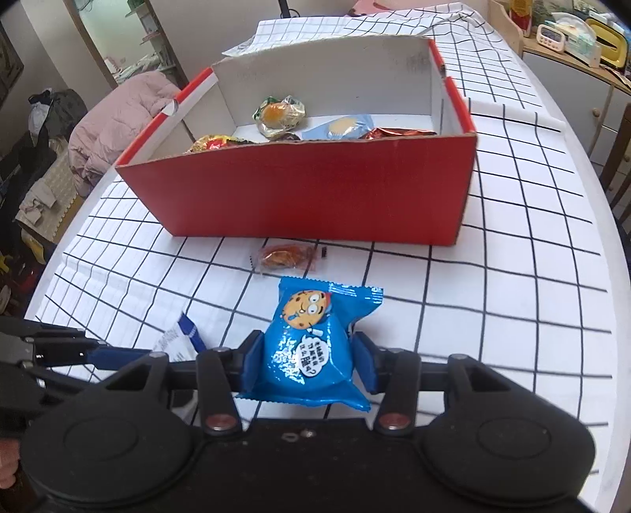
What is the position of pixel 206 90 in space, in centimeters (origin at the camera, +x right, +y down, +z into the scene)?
(-12.9, -22.3, 30.2)

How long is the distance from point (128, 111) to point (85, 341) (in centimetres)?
104.9

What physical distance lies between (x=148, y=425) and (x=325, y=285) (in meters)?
0.111

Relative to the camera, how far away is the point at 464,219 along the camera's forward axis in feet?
0.748

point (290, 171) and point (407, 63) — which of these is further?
point (407, 63)

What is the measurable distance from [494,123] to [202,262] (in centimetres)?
38.2

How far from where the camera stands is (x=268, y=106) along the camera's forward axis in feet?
1.083

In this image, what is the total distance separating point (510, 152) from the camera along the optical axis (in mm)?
256

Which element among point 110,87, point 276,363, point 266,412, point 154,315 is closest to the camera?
point 276,363

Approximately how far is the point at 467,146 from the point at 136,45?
4.203 meters

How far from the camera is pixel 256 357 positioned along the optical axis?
11.8 centimetres

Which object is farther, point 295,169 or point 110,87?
point 110,87

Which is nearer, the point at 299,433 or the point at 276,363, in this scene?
the point at 299,433

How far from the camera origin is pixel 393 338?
0.194 m

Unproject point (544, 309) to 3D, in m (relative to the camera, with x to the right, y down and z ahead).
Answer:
(0.181, 0.031, 0.171)

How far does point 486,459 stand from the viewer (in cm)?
4.0

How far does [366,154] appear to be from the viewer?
15.2 centimetres

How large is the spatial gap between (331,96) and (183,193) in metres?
0.229

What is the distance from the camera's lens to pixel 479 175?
0.249 m

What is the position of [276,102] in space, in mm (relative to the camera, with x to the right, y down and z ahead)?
(-43, -214, 335)

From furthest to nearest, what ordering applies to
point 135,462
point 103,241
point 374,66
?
1. point 103,241
2. point 374,66
3. point 135,462

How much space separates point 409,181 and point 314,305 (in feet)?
0.310

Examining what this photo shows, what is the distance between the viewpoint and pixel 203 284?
0.834 ft
